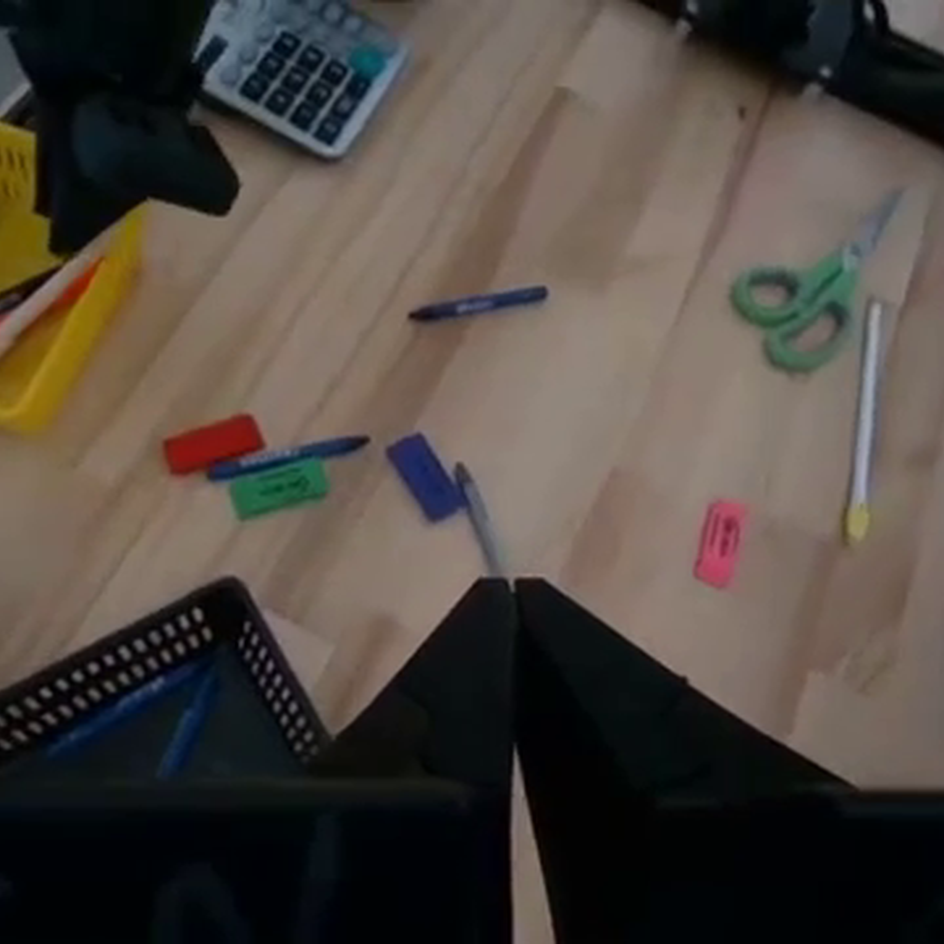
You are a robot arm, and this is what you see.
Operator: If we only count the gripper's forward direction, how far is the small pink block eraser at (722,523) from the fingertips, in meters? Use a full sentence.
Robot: The axial distance from the jaws to the small pink block eraser at (722,523) is 0.347 m.
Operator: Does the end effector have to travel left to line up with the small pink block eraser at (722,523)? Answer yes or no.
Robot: No
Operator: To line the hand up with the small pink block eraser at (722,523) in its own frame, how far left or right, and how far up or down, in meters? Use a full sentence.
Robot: To line the gripper up with the small pink block eraser at (722,523) in its own frame, it should move 0.145 m to the right and 0.132 m down.
